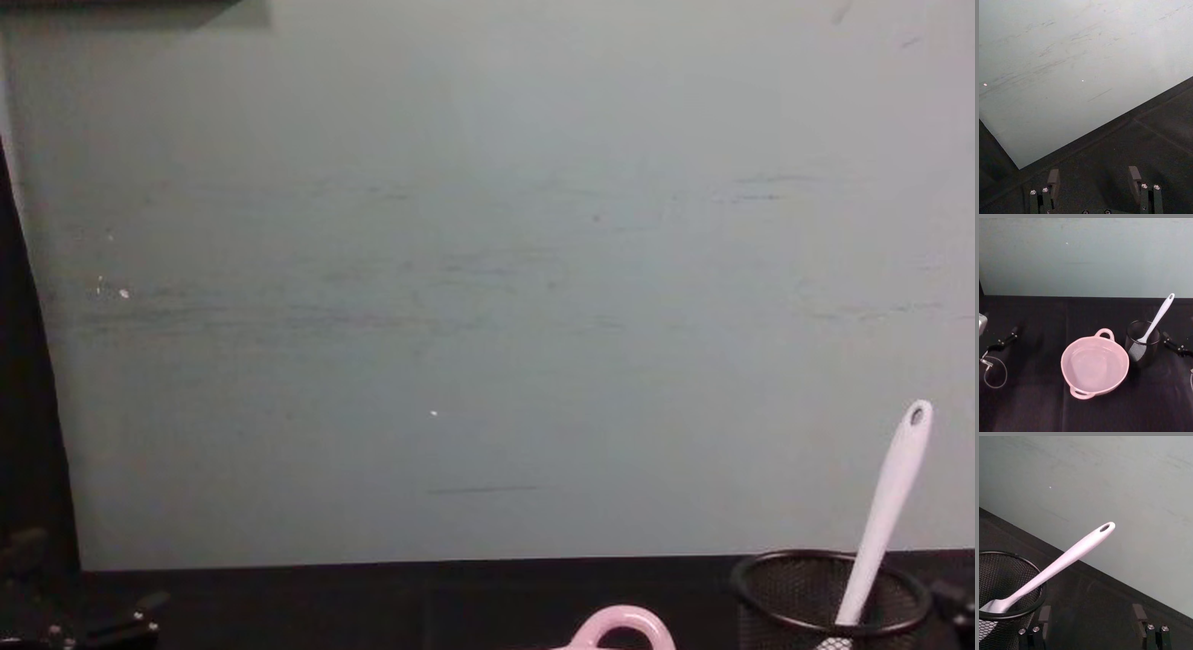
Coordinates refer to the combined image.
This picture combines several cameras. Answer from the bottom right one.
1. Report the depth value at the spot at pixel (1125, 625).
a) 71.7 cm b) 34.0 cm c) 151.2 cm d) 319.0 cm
b
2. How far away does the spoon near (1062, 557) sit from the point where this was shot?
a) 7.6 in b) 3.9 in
a
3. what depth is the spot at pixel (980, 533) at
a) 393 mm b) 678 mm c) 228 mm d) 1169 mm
a
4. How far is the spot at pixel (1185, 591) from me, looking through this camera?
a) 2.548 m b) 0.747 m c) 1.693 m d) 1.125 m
b
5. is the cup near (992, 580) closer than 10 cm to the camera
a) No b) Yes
a
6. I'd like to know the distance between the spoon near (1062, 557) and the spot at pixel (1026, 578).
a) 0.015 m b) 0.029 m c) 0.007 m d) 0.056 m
d
